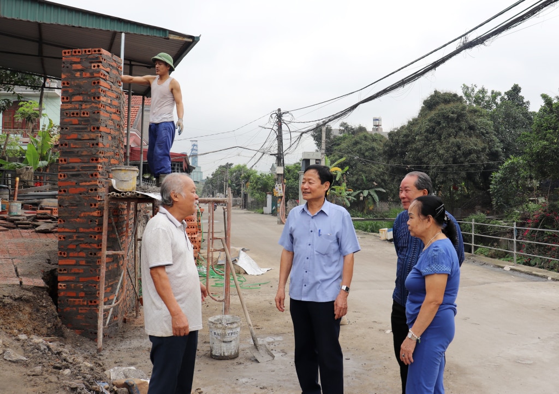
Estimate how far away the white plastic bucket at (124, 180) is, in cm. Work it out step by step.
Opposite edges: (111, 172), (138, 172)
True size ≈ 27.6 cm
Size in pixels = 138 - 111 = 27 px
Focal length ≈ 440 px
Depth = focal length × true size / size in pixels = 440 × 27.6 / 27 = 449.8 cm
